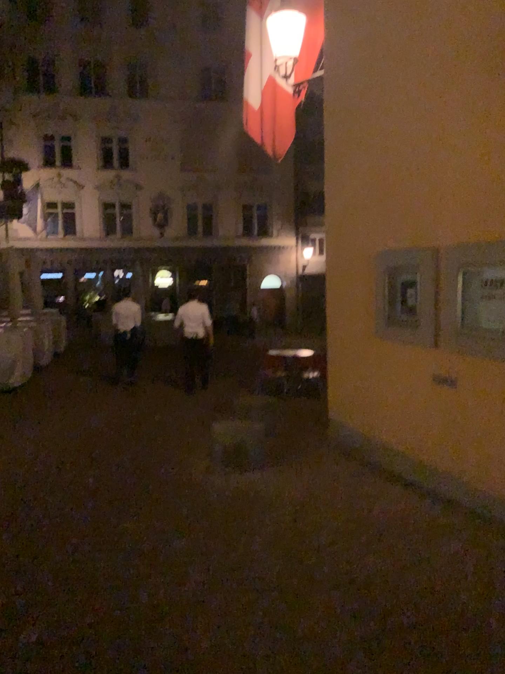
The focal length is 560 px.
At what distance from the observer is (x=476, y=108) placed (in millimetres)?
3477

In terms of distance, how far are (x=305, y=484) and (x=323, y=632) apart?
185 centimetres

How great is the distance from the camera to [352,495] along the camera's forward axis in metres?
4.22

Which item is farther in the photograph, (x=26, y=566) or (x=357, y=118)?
(x=357, y=118)

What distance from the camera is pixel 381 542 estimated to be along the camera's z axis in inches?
138

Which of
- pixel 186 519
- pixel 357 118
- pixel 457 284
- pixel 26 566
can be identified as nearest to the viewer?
pixel 26 566

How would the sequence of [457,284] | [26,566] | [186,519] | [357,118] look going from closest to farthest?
[26,566] → [457,284] → [186,519] → [357,118]

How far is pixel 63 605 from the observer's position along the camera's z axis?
9.11ft

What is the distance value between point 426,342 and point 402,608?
1.84m

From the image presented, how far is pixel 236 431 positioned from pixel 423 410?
5.50ft

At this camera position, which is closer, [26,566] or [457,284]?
[26,566]

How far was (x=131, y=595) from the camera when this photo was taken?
9.51 feet

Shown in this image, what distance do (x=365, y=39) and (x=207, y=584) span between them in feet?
13.8

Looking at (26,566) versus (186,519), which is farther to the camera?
(186,519)

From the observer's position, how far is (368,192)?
4.66 m

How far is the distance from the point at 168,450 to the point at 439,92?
3.56 meters

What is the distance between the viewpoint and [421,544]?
342 cm

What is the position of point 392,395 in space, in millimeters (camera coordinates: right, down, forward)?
(1121, 521, 4469)

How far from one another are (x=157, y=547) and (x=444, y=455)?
2.03 meters

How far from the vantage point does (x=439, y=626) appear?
2592mm

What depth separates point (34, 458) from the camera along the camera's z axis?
188 inches

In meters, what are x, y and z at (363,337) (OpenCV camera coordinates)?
(0.96, 0.06, 4.82)

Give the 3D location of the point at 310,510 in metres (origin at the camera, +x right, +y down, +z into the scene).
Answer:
(0.42, 1.30, 4.02)
